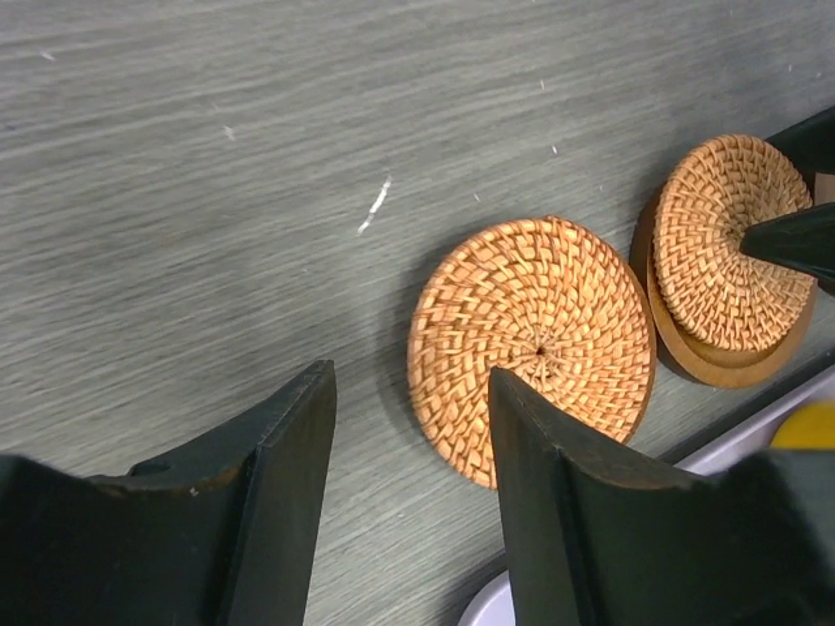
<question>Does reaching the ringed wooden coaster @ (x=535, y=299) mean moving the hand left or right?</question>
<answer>Easy: right.</answer>
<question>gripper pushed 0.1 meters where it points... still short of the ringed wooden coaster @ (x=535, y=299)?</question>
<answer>no</answer>
